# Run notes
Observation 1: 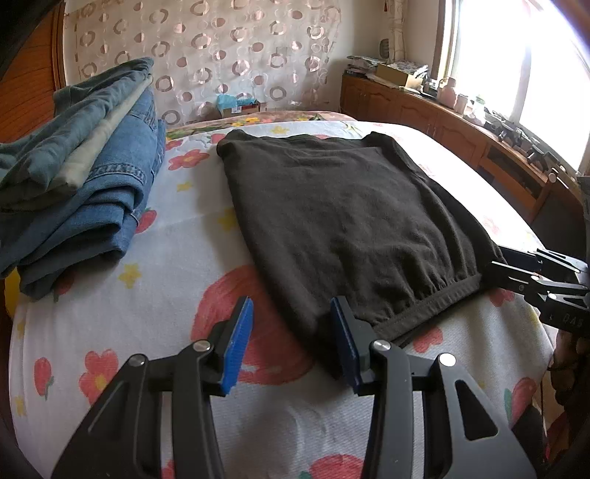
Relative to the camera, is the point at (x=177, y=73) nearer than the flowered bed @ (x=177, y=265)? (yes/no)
no
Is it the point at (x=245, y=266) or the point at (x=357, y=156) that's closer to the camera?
the point at (x=245, y=266)
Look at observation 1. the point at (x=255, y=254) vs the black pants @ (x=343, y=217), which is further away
the black pants @ (x=343, y=217)
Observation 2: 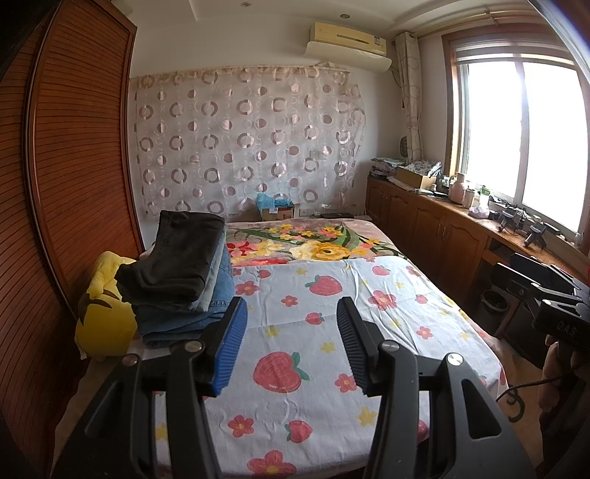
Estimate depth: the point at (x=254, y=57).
approximately 149.9 cm
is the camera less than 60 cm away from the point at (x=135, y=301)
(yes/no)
yes
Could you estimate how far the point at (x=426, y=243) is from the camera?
approximately 152.5 cm
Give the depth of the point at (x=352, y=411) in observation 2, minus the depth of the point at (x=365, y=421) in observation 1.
15.3 cm
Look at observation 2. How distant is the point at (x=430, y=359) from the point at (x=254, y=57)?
approximately 227.9 cm
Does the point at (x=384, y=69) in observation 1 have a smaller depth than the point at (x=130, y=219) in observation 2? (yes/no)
no
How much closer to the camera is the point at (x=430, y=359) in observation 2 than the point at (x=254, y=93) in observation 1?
151.0 cm
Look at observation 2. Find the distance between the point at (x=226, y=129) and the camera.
approximately 176.0 cm
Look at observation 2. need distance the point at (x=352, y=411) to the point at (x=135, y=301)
approximately 35.9 cm
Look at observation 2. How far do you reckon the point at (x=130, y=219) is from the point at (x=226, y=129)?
approximately 118.3 cm
